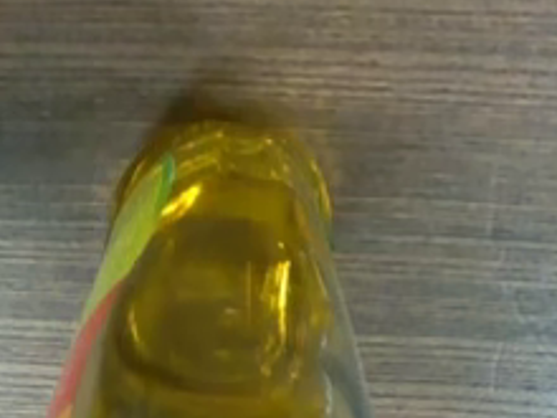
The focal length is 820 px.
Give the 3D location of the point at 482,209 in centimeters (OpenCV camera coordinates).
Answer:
(4.2, 0.0, 18.2)

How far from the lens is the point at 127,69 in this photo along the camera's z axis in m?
0.168

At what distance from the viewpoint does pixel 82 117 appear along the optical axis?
17.2 cm

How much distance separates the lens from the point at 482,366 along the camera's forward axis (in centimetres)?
19.6

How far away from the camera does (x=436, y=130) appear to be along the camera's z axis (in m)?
0.175

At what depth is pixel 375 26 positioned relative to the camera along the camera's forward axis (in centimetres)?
16.7

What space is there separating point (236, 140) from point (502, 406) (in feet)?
0.312

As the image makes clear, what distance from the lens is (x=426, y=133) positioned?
176mm

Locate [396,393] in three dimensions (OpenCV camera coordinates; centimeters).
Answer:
(2.7, 4.4, 19.8)

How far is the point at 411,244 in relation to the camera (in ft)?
0.605

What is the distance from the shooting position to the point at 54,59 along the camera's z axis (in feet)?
0.547

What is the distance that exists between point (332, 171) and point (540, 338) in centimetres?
6.2

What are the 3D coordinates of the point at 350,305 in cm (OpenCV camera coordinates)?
(1.6, 2.2, 18.9)

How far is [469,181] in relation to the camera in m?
0.180

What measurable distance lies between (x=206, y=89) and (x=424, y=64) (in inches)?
1.73
